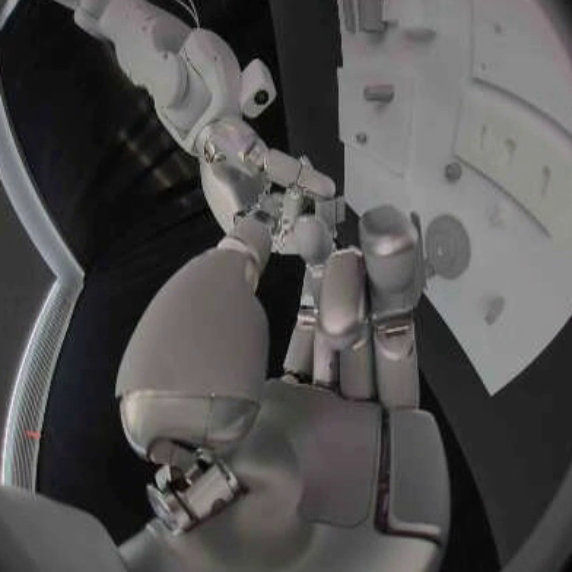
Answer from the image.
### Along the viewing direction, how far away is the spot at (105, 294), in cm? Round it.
approx. 96 centimeters

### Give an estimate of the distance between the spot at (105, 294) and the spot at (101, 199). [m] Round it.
approx. 0.52 meters

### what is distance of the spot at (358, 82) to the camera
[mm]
approx. 208 millimeters

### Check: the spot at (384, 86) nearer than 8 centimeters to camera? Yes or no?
no

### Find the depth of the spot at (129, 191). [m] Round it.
approx. 1.00 meters

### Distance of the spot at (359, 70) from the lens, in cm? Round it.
approx. 20 centimeters

